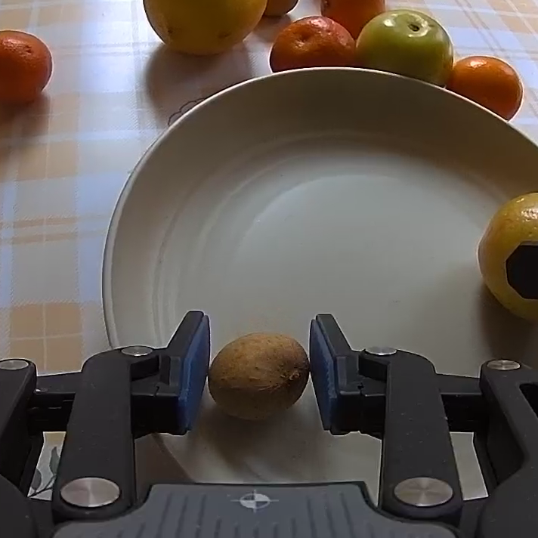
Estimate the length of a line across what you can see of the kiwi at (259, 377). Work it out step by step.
Actual span ≈ 2.4 cm
Edges: (259, 332), (259, 422)
Apparent span = 422 - 332 = 90 px
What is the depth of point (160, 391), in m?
0.099
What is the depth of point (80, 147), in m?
0.228
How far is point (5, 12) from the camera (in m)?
0.278
